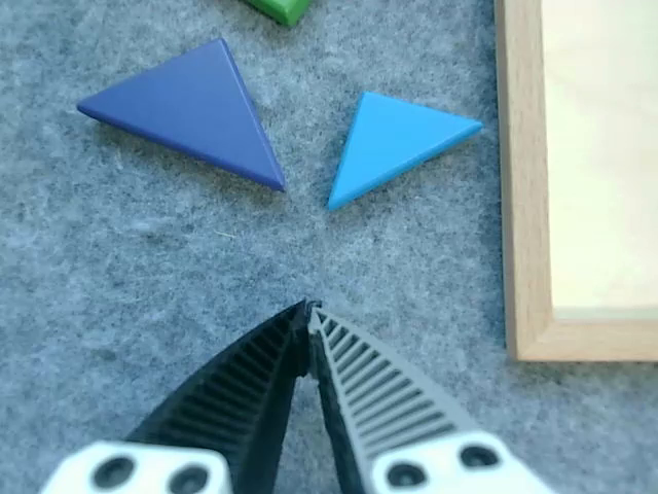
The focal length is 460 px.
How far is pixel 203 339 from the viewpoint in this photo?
0.135 metres

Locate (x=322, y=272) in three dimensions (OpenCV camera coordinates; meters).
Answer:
(-0.002, 0.007, 0.134)

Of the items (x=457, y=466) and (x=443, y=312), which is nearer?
(x=457, y=466)

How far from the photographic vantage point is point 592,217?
127 mm

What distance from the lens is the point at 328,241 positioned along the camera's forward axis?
134 millimetres

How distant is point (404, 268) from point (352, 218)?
0.021 m

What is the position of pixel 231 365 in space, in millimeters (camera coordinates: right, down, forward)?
(-21, 25, 100)

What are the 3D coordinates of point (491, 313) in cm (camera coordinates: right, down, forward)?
(4.6, 1.8, 12.9)

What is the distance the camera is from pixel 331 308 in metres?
0.132

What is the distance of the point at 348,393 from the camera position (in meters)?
0.090

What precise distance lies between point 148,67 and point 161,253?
57 millimetres

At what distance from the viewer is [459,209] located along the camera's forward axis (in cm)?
13.2

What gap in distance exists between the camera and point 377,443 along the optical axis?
78mm

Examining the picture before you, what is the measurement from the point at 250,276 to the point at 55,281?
2.31 inches

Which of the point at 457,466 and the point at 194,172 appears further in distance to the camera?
the point at 194,172

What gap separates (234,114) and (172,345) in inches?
2.69

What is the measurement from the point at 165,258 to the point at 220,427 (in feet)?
0.217

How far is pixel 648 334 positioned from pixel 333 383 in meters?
0.085

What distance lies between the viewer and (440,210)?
0.132m

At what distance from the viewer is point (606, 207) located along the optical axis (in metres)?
0.127

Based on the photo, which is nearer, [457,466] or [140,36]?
[457,466]
